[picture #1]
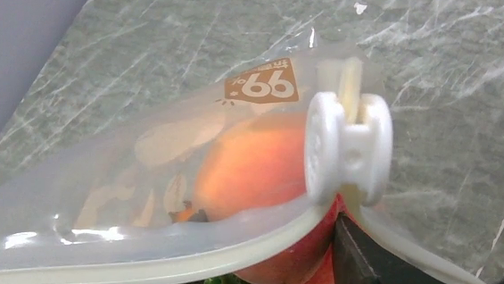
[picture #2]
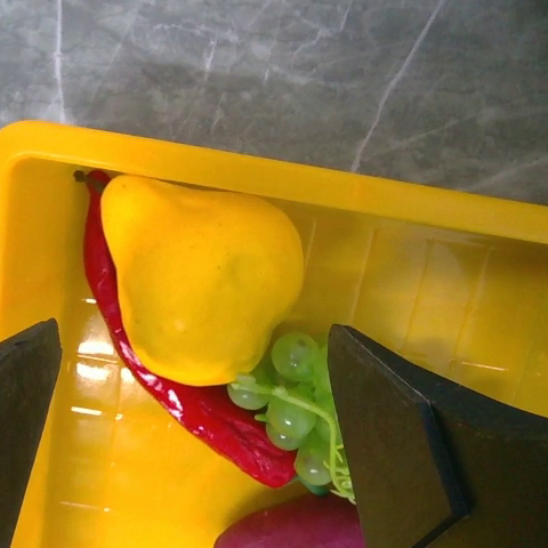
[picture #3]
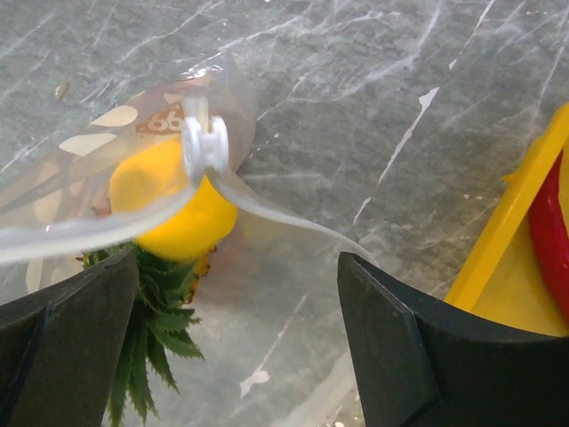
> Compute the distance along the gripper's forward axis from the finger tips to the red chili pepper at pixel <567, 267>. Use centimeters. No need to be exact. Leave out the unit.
7
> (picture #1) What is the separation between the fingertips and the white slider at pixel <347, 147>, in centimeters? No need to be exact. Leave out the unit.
5
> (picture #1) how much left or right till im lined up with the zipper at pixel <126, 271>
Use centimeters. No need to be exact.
3 to the left
